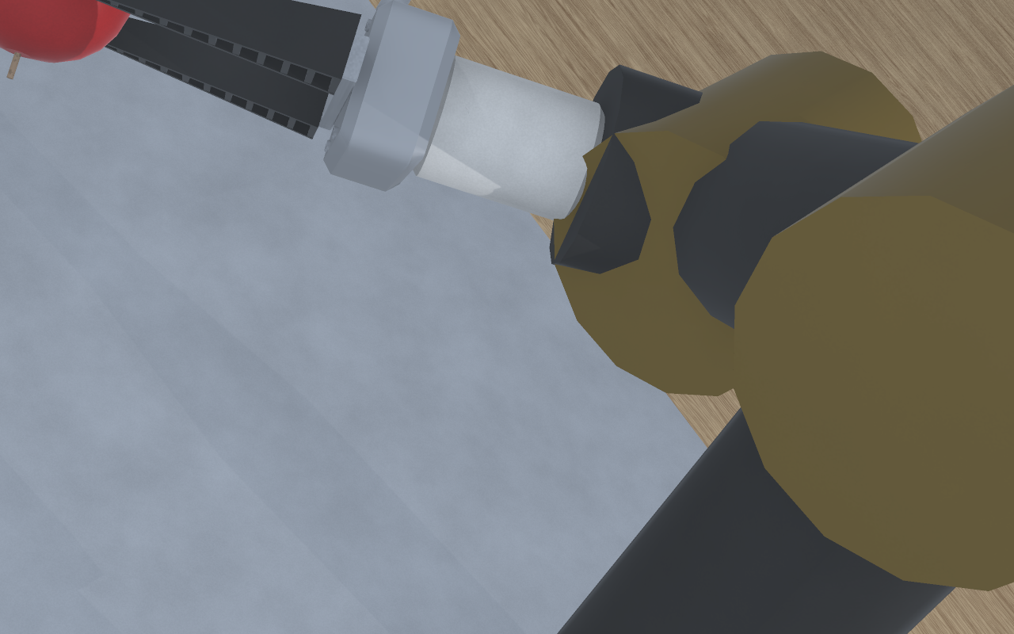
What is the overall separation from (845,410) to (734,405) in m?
1.969

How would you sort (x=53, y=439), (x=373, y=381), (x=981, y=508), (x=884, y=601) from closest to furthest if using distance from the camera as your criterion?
(x=981, y=508) < (x=884, y=601) < (x=53, y=439) < (x=373, y=381)

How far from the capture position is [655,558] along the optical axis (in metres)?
0.597

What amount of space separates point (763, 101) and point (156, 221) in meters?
0.429

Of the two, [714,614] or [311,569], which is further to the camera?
[311,569]

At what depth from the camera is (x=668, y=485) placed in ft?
3.670

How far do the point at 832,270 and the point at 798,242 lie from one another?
0.038ft

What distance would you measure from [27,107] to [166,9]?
39.8 cm

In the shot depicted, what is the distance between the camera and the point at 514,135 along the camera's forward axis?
72.9 centimetres

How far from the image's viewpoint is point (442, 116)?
0.724m

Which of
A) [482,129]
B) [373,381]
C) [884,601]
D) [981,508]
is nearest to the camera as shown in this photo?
[981,508]

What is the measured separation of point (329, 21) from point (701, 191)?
0.149 meters

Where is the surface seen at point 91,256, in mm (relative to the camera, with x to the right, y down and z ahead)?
(-223, -33, 1010)

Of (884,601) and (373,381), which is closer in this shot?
(884,601)

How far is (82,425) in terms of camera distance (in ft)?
3.095

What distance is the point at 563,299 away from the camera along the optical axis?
1171 mm

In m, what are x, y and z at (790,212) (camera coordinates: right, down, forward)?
(0.090, -0.033, 0.594)

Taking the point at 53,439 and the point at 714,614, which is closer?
the point at 714,614

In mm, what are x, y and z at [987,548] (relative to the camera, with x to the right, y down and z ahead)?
(123, 59, 483)

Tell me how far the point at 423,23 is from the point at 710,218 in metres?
0.132

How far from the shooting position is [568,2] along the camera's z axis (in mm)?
2803

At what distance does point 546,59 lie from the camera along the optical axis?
106.10 inches

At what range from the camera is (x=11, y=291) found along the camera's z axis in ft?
3.186
